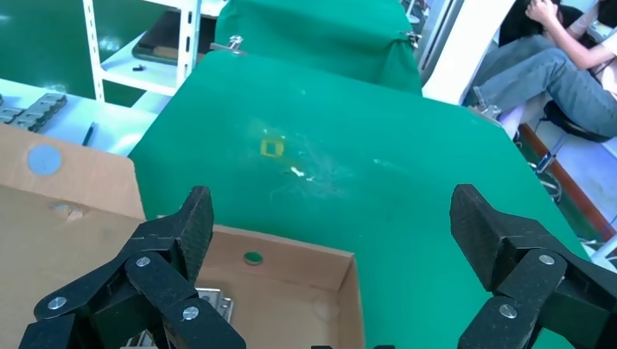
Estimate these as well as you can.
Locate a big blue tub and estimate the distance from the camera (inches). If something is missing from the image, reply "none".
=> none
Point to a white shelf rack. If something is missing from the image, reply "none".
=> (140, 12)
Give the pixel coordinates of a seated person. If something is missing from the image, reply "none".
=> (595, 54)
